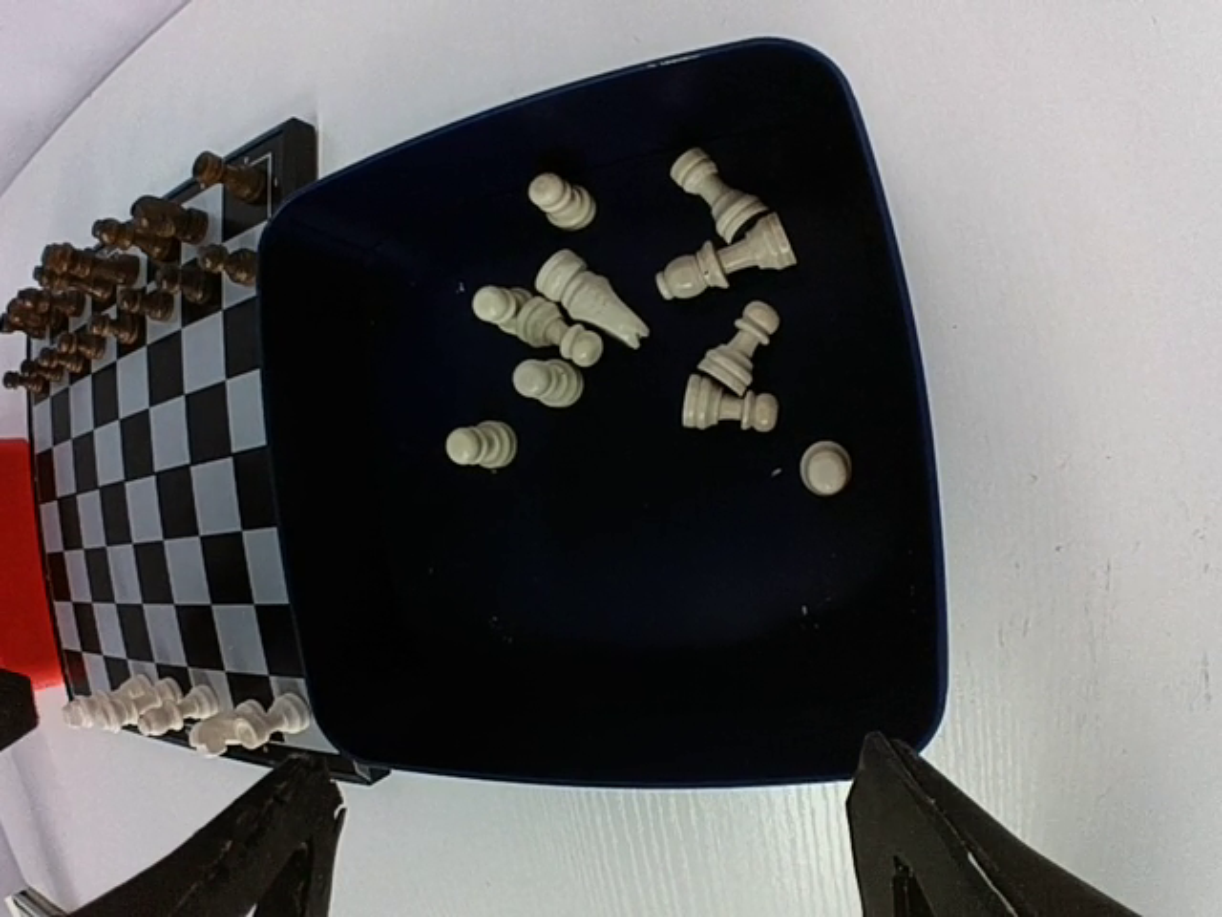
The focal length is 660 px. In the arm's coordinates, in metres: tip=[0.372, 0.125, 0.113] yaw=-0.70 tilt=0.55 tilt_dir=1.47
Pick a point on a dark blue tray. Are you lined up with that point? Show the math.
Dark blue tray: pixel (634, 606)
Going straight down, the gripper lands at: (712, 618)
Error right in the image ≈ -0.025 m
Error up in the image ≈ 0.003 m
Image right, in the arm's axes = (cos(yaw), sin(yaw)) = (cos(-0.70), sin(-0.70)) = (0.765, -0.644)
Image up, in the arm's axes = (-sin(yaw), cos(yaw)) = (0.644, 0.765)
Move = error right · image right + error up · image up = -0.025 · (0.765, -0.644) + 0.003 · (0.644, 0.765) = (-0.017, 0.018) m
Target = tip + move = (0.372, 0.125) + (-0.017, 0.018) = (0.355, 0.143) m
Distance to move = √((-0.017)² + 0.018²) = 0.025 m
Lined up (within 0.02 m)? 0.025 ≥ 0.02, so no
